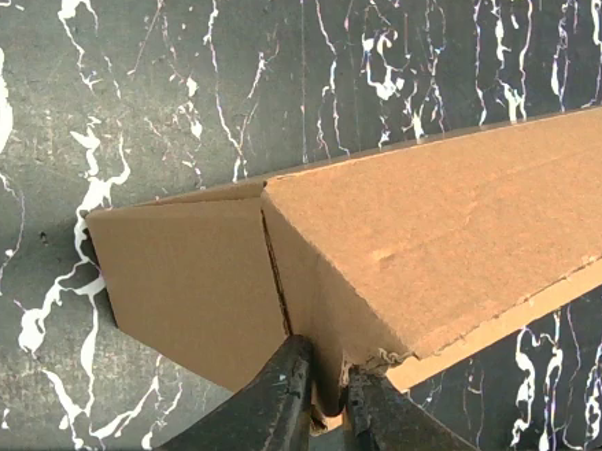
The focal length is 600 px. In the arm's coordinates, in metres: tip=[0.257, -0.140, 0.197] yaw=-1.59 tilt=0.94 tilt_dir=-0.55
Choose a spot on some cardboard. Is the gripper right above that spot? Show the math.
Cardboard: at (396, 252)
Spot straight below the gripper: (116, 279)
Offset right in the image ≈ 0.001 m
Offset up in the image ≈ 0.025 m
Image right, in the arm's axes = (cos(yaw), sin(yaw)) = (cos(-1.59), sin(-1.59)) = (-0.019, -1.000)
Image up, in the arm's axes = (-sin(yaw), cos(yaw)) = (1.000, -0.019)
Move = offset right × image right + offset up × image up = 0.001 × (-0.019, -1.000) + 0.025 × (1.000, -0.019) = (0.025, -0.001) m
New position = tip + move = (0.257, -0.140) + (0.025, -0.001) = (0.282, -0.141) m
Length of the move = √(0.025² + (-0.001)²) = 0.025 m
Lined up (within 0.02 m)? 0.025 ≥ 0.02, so no
